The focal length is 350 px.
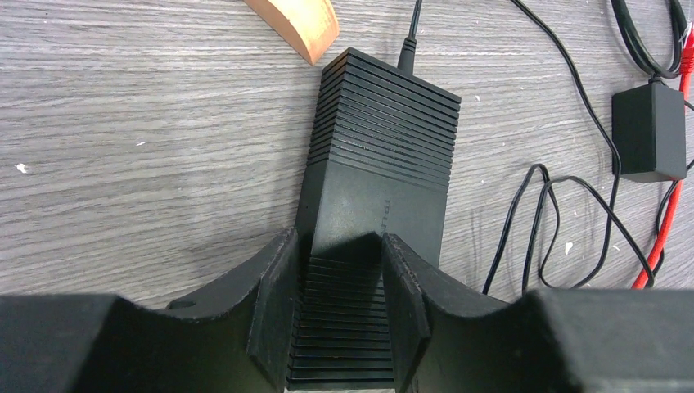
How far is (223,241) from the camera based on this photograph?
0.480 feet

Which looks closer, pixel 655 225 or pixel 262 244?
pixel 262 244

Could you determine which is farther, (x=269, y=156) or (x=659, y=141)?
(x=659, y=141)

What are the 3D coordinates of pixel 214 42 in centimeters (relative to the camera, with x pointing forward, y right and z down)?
(14.9, -5.6, -6.7)

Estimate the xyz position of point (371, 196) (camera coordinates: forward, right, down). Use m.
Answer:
(0.147, 0.010, -0.001)

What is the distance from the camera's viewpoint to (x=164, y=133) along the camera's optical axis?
0.454 feet

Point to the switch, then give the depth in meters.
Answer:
[380, 164], 0.149 meters

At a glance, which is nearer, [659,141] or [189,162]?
[189,162]

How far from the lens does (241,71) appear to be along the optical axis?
15.4cm

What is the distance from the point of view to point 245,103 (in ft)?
0.505

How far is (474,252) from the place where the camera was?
212mm

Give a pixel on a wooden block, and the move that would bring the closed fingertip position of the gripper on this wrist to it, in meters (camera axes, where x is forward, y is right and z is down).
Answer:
(299, 24), offset (0.005, -0.018, -0.094)

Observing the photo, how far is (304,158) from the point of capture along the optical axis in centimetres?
16.5

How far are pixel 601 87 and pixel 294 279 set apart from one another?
1.011 feet

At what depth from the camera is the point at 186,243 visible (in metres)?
0.140

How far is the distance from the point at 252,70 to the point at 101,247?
9.3cm

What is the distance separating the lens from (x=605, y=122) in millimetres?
288

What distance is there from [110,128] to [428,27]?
0.172 m

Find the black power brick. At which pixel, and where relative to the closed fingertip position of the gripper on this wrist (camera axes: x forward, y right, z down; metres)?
(649,131), offset (0.118, 0.234, -0.069)

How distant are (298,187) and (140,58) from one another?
0.081m
